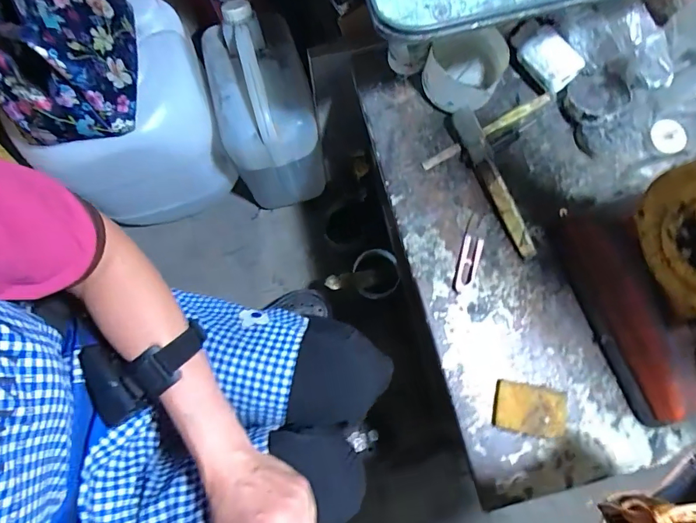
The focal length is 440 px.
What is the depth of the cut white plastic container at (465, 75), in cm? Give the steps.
Edges: (423, 67), (507, 67)
True size ≈ 10.2 cm
Size in the image = 507 - 423 = 84 px
Distance = focal length * true size / size in the image = 440 * 10.2 / 84 = 53.4 cm
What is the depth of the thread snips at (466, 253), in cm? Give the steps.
Edges: (480, 214), (460, 293)
True size ≈ 9.5 cm
Size in the image = sqrt((480 - 460)^2 + (293 - 214)^2) = 81 px
Distance = focal length * true size / size in the image = 440 * 9.5 / 81 = 51.6 cm
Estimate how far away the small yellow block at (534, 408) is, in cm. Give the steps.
Edges: (493, 404), (567, 417)
True size ≈ 8.0 cm
Size in the image = sqrt((567 - 493)^2 + (417 - 404)^2) = 75 px
Distance = focal length * true size / size in the image = 440 * 8.0 / 75 = 46.9 cm
